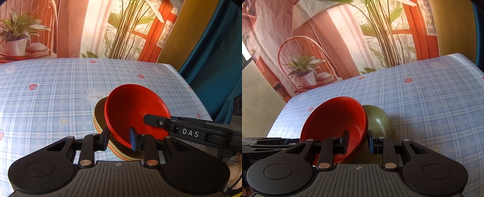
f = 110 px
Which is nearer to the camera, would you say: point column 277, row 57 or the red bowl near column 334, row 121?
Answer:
red bowl near column 334, row 121
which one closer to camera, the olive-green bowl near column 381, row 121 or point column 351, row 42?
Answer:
olive-green bowl near column 381, row 121
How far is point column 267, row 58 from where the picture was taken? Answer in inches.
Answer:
23
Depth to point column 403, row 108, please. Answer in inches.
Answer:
10
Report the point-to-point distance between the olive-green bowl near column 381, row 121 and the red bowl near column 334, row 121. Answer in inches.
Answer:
3
